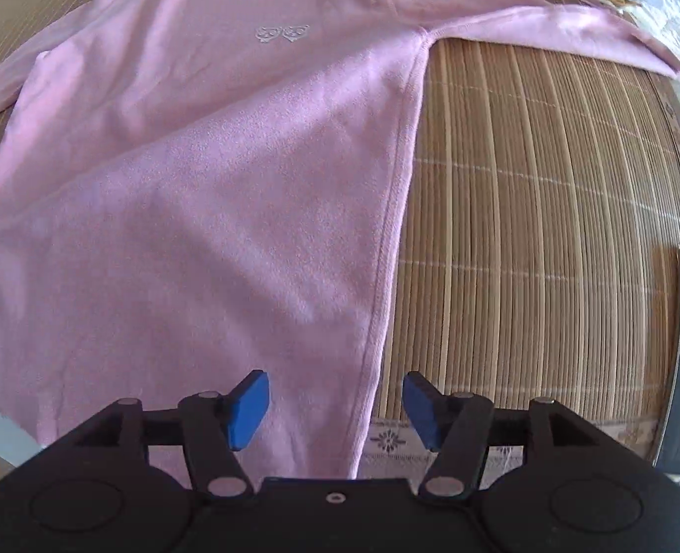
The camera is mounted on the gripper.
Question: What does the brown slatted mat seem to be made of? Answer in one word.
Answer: Bamboo

Question: How far does the camera sit from the pink sweatshirt at (199, 205)?
Answer: around 188 millimetres

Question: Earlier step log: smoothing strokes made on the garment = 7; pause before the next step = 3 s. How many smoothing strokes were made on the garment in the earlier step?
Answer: 7 smoothing strokes were made on the garment.

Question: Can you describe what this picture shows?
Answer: A pink long-sleeved top is spread out on a brown slatted mat, with a black two-fingered gripper with blue pads at the bottom of the view.

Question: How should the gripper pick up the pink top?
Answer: Pinch an edge and lift gently.

